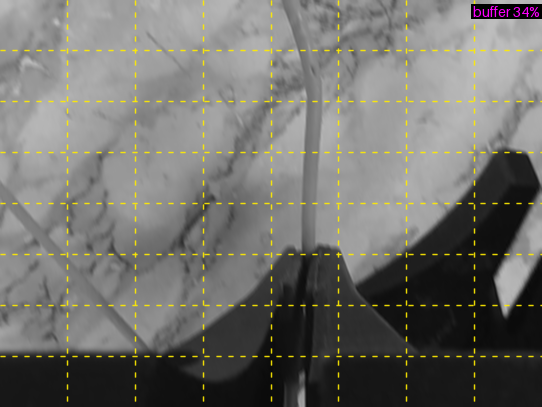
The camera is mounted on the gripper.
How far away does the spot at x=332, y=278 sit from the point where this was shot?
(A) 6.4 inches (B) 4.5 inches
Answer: B
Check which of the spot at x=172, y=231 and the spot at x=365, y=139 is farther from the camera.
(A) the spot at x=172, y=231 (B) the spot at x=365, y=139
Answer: B
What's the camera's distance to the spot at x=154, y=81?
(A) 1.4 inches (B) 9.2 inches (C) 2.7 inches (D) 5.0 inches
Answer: B
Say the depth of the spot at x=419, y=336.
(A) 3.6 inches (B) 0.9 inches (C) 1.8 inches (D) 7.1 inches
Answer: D
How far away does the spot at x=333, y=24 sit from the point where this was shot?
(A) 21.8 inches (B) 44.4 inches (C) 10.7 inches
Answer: C
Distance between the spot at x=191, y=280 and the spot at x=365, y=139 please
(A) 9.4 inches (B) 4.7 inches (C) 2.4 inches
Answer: B
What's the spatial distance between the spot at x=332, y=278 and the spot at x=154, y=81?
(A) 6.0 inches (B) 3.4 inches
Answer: A
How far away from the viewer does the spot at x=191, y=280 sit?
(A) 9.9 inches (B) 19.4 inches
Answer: A
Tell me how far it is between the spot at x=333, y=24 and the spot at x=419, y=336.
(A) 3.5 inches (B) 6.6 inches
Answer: B
